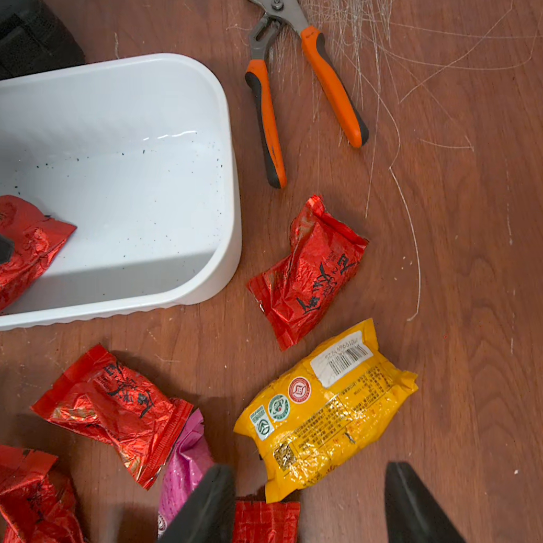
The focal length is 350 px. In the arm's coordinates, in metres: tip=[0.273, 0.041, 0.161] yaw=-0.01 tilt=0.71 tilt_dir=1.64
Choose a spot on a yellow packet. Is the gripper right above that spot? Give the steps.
Yellow packet: pixel (326, 406)
Spot straight below the gripper: (327, 427)
Gap right in the image ≈ 0.000 m
Gap up in the image ≈ 0.011 m
Image right, in the arm's axes = (cos(yaw), sin(yaw)) = (cos(-0.01), sin(-0.01)) = (1.000, -0.010)
Image up, in the arm's axes = (-sin(yaw), cos(yaw)) = (0.010, 1.000)
Move = gap right × image right + gap up × image up = 0.000 × (1.000, -0.010) + 0.011 × (0.010, 1.000) = (0.000, 0.011) m
Goal = tip + move = (0.273, 0.041) + (0.000, 0.011) = (0.273, 0.052) m
Distance to move = √(0.000² + 0.011²) = 0.011 m
Lined up (within 0.02 m)? 0.011 < 0.02, so yes
